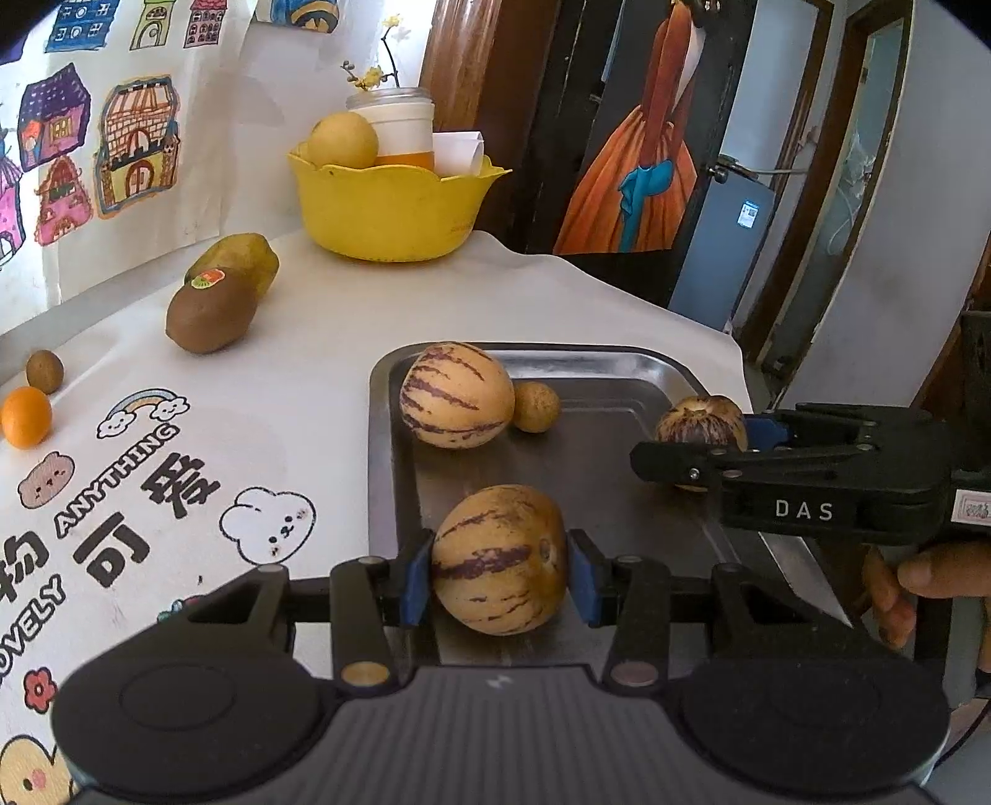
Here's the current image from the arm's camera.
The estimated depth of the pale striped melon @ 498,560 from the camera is 4.8 in.
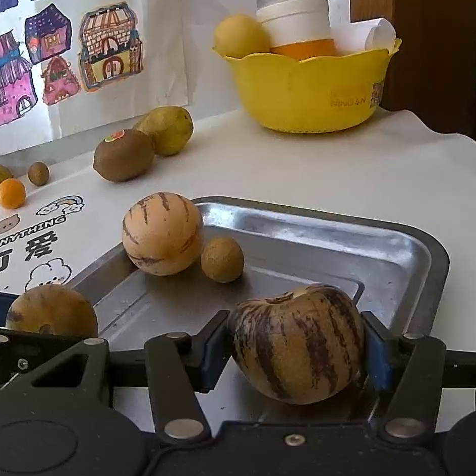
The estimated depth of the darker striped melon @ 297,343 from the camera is 4.3 in.
